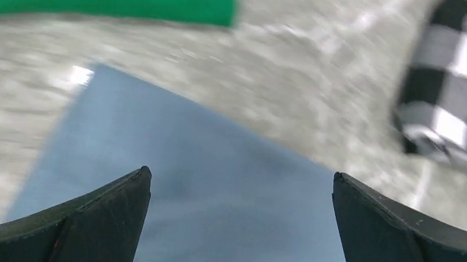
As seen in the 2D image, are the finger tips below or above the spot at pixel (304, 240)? The finger tips appear above the spot at pixel (304, 240) in the 2D image.
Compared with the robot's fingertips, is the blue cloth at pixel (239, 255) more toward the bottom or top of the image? The blue cloth at pixel (239, 255) is closer to the bottom edge than the robot's fingertips.
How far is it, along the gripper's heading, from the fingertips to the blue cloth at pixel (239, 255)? Looks like 0.012 m.
